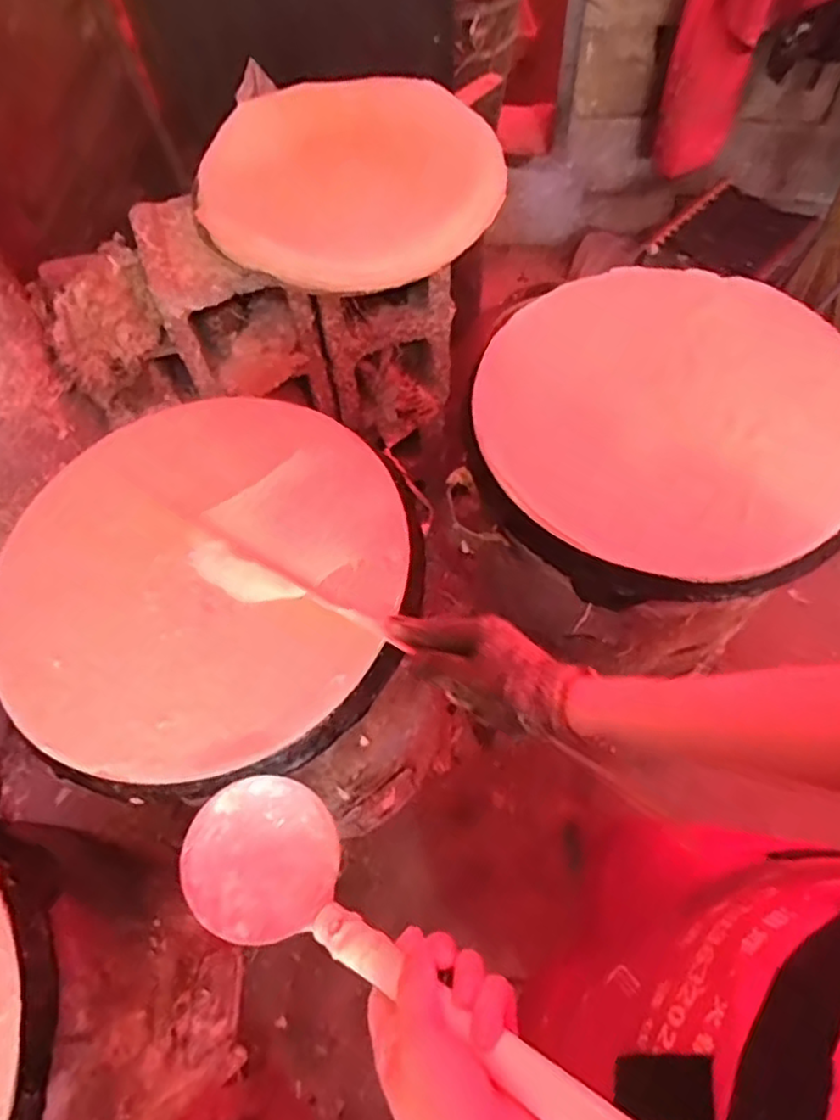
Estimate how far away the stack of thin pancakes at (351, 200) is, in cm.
86.5
